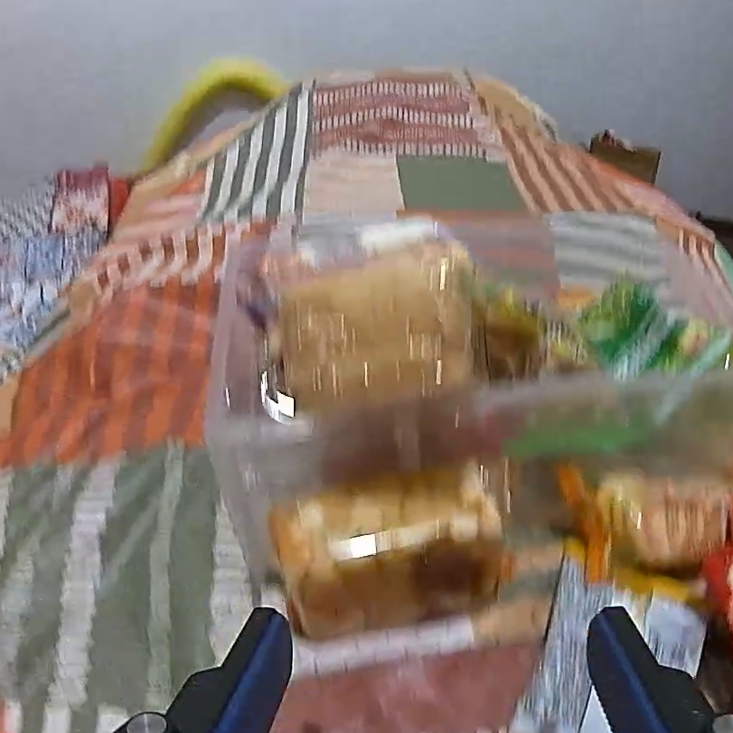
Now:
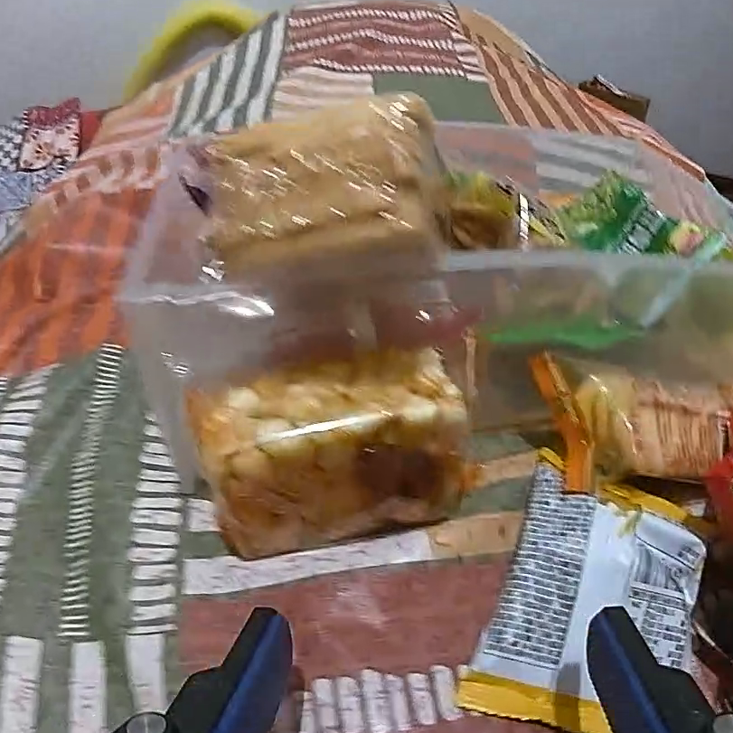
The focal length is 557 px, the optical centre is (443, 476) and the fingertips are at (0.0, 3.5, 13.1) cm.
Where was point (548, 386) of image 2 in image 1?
[571, 491]
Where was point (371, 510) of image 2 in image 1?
[422, 602]
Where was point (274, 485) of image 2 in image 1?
[342, 585]
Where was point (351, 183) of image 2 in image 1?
[403, 338]
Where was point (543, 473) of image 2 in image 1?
[568, 566]
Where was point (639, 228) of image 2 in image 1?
[651, 332]
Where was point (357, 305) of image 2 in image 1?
[406, 427]
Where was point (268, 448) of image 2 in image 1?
[338, 557]
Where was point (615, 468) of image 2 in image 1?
[630, 560]
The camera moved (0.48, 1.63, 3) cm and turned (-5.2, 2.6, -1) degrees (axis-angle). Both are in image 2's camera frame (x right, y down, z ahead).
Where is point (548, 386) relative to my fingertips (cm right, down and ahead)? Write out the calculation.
In image 1: (571, 491)
Lens distortion: small
Without the rotation = (571, 491) rotated by (5.2, -2.6, 1) degrees = (545, 442)
Disparity in y = 442 - 386 = 56 px
Pixels from centre = 442 - 476 = -34 px
Depth = (focal length * move down - pixels from centre * move ahead) / disparity = (557 * 1.63 - (-34) * 3) / 56 = (907.91 - (-102)) / 56 = 1009.91 / 56 = 18.0 cm
Right of the camera = (x - centre x) * depth / focal length = (548 - 443) * 18.0 / 557 = 3.4 cm
Down from the camera = (y - centre y) * depth / focal length = (386 - 476) * 18.0 / 557 = -2.9 cm
Offset = (right, down, depth) - fingertips = (3.4, -2.9, 18.0) - (0.0, 3.5, 13.1) = (3.4, -6.4, 4.9) cm
Is that point where the fingertips would close? no
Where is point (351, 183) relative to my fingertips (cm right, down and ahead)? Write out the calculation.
In image 1: (403, 338)
Lens distortion: too large to triangulate
Depth by eye ≈ 11.4 cm
Right of the camera ≈ -2.1 cm
Down from the camera ≈ -6.7 cm
Offset = (right, down, depth) - fingertips = (-2.1, -6.7, 11.4) - (0.0, 3.5, 13.1) = (-2.1, -10.2, -1.7) cm
Is that point where the fingertips would close? no
